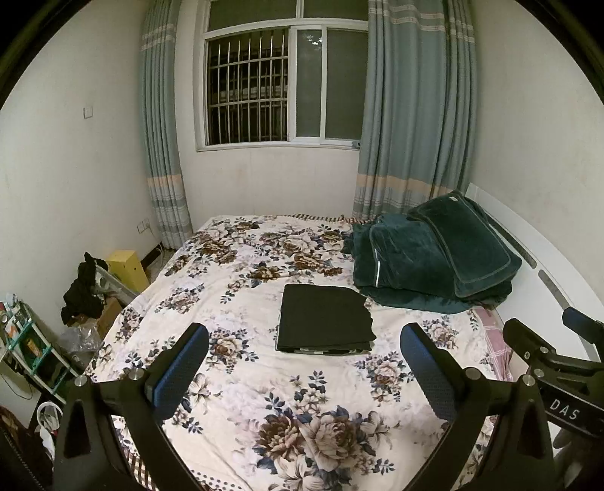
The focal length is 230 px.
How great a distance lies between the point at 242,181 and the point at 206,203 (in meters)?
0.432

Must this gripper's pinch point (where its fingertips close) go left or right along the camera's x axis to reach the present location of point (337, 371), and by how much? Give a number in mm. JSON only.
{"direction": "right", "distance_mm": 111}

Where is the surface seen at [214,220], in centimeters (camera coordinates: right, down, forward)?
(-64.5, -24.4, 155.2)

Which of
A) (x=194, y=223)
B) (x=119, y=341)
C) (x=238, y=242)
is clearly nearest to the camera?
(x=119, y=341)

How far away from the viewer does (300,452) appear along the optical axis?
0.457 metres

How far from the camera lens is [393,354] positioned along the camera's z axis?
0.740 meters

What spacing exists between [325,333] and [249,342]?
0.907ft

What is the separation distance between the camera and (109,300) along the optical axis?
114.4cm

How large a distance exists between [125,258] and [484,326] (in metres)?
2.277

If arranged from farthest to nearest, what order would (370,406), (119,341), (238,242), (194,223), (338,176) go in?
1. (194,223)
2. (338,176)
3. (238,242)
4. (119,341)
5. (370,406)

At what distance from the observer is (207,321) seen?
83.4cm

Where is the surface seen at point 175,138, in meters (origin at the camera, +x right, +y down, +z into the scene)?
(-1.118, -1.005, 1.587)

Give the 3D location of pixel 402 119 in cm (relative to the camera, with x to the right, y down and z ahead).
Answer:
(68.4, -94.1, 129.9)

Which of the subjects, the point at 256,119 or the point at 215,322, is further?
the point at 256,119

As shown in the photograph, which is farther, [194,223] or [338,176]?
[194,223]

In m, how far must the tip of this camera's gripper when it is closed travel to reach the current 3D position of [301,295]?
0.823

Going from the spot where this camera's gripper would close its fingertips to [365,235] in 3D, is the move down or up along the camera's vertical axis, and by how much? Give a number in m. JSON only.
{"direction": "up", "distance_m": 0.129}

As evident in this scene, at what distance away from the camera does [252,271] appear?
3.627 feet

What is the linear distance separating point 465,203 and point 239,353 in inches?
54.65

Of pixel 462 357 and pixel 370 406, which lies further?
pixel 462 357

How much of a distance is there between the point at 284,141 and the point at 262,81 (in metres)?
0.619

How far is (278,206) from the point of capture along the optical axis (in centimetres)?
186.6

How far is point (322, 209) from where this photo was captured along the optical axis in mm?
1823

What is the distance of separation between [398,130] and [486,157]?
0.686 meters

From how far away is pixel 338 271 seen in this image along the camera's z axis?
1.109m

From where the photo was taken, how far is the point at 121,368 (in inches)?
22.90

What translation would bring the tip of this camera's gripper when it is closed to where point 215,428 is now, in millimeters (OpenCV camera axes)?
(-256, 469, 360)
